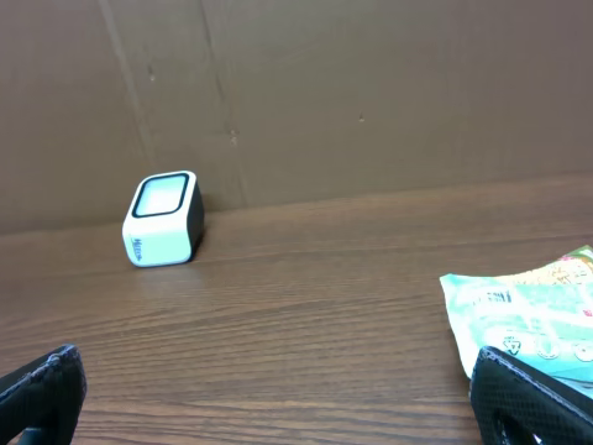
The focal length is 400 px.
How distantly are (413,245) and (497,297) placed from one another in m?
0.207

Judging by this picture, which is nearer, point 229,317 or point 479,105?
point 229,317

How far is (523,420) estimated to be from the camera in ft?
0.256

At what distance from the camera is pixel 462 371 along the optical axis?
308 mm

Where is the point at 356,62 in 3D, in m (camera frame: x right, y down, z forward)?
(0.080, -0.216, 0.542)

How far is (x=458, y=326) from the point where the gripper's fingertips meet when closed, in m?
0.207

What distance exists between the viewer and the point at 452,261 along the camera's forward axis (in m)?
0.436

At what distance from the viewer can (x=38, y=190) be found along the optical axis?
0.694 m

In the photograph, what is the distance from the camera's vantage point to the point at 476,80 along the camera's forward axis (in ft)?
1.770

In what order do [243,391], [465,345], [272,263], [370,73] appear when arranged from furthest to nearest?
[370,73] > [272,263] > [243,391] > [465,345]

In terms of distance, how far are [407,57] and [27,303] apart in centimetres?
58.6

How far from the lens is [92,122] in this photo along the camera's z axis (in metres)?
0.622

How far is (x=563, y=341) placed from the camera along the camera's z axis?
0.235 meters

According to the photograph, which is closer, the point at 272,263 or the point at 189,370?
the point at 189,370

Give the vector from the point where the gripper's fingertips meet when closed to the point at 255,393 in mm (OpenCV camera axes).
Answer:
(-28, 101, 222)

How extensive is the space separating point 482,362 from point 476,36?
0.533m

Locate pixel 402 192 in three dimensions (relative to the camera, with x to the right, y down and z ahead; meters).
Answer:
(0.158, -0.046, 0.612)

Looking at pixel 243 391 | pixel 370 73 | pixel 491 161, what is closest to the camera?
pixel 243 391

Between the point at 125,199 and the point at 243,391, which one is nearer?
the point at 243,391

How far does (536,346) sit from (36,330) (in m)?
0.479

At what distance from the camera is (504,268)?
41.2 cm

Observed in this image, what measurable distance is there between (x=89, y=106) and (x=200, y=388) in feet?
1.612

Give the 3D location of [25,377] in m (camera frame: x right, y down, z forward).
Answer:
(-0.051, 0.029, 0.073)

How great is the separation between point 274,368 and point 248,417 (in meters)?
0.048

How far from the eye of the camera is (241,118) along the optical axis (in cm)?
59.3

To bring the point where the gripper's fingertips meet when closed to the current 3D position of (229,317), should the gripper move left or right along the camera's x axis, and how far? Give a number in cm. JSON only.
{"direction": "left", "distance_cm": 6.4}

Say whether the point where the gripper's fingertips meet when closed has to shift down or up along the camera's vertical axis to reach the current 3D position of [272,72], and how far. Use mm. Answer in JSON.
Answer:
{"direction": "up", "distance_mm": 245}
